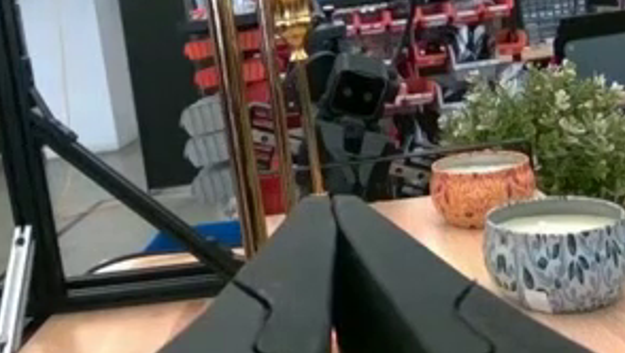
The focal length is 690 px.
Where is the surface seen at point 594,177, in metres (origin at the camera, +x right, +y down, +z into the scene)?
(0.212, -0.001, 0.541)

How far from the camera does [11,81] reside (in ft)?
2.417

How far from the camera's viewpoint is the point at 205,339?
0.064 m

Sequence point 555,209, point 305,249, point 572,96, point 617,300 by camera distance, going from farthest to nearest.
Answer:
point 572,96 → point 555,209 → point 617,300 → point 305,249

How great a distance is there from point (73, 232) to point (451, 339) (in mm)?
4661

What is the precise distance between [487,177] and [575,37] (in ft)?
6.683

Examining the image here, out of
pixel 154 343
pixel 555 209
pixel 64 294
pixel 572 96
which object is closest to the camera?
pixel 555 209

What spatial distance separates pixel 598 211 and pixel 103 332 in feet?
1.824

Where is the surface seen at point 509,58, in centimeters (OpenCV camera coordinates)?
(66.4, -40.6, 237.7)

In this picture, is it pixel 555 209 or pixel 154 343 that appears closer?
pixel 555 209

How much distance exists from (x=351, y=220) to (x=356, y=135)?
52.1 centimetres

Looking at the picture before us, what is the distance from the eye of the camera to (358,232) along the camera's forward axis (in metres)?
0.092

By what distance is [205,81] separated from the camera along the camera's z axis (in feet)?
9.879

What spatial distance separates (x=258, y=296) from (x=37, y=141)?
753 millimetres

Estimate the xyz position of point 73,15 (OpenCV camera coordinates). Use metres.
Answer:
(-1.846, -1.234, 5.112)

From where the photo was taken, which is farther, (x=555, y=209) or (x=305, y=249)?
(x=555, y=209)

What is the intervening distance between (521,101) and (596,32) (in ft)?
6.161

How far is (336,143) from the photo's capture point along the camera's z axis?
600mm

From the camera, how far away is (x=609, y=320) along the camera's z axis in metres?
0.288

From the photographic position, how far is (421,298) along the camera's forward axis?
0.073 m

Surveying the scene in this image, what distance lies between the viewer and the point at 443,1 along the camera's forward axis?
2352mm

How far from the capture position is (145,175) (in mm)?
4872

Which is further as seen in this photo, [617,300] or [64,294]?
[64,294]
